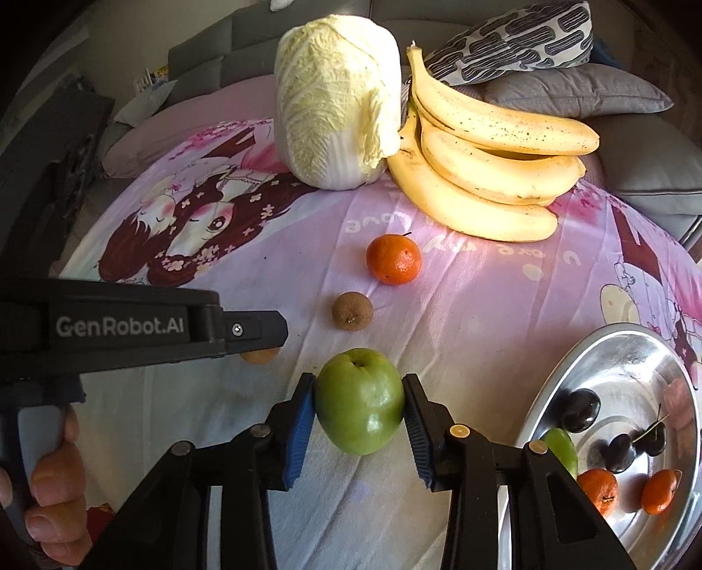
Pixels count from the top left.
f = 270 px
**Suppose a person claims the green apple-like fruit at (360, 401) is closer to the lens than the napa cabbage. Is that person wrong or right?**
right

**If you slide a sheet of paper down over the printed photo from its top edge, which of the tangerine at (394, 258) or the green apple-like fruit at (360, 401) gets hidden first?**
the tangerine

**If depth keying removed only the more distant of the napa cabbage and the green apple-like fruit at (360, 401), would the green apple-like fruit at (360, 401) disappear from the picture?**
no

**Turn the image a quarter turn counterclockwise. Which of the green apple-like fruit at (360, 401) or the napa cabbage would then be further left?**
the napa cabbage

